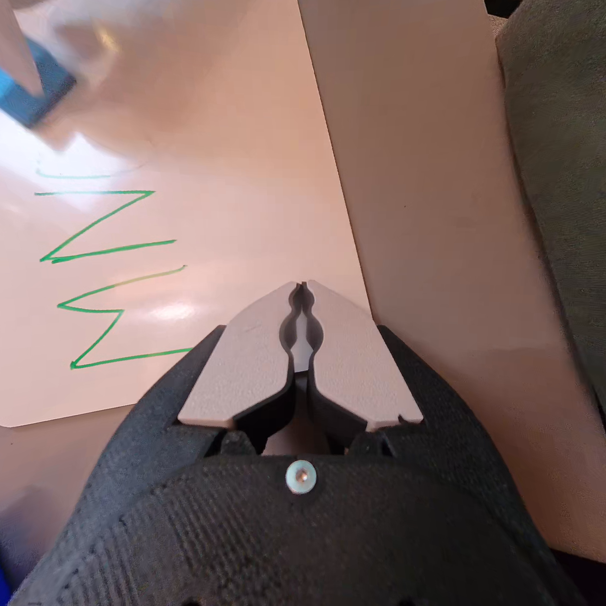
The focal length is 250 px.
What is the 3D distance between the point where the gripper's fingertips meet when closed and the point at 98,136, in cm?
17.3

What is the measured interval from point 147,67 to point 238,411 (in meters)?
0.239

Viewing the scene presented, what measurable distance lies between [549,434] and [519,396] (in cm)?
2.3

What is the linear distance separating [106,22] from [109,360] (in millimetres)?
241

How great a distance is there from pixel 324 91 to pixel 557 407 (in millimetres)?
228

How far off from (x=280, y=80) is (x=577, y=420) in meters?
0.263

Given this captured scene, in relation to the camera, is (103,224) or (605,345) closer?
(605,345)

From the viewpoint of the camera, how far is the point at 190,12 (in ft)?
0.593

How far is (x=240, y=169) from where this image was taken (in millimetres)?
161

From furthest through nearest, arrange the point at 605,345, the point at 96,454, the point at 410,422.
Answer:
the point at 96,454, the point at 605,345, the point at 410,422

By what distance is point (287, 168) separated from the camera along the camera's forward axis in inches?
6.29

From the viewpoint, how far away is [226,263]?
153 millimetres

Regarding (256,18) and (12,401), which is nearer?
(12,401)

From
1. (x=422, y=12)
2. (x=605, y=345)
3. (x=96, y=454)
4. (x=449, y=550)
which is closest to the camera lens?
(x=449, y=550)

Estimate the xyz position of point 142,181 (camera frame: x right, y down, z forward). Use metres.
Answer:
(-0.104, -0.078, 0.164)

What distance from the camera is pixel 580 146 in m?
0.124

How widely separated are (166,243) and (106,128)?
9.5 centimetres

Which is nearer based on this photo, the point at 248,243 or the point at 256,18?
the point at 248,243

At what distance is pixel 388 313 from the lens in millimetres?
144

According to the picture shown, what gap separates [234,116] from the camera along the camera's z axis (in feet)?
0.548

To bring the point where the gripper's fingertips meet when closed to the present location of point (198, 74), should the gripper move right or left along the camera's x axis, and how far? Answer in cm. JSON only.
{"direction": "left", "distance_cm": 7.1}

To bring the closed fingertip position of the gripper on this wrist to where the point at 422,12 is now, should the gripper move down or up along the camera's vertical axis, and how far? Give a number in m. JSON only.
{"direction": "up", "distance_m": 0.186}

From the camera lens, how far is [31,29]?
18.5 centimetres

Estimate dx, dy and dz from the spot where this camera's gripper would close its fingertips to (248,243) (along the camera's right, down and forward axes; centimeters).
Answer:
(-3.3, -2.7, 1.0)

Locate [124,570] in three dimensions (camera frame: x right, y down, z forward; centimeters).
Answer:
(-2.7, 4.1, 3.9)

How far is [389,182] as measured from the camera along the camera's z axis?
0.155 meters

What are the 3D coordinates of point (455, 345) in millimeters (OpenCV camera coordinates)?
(84, 23, 139)
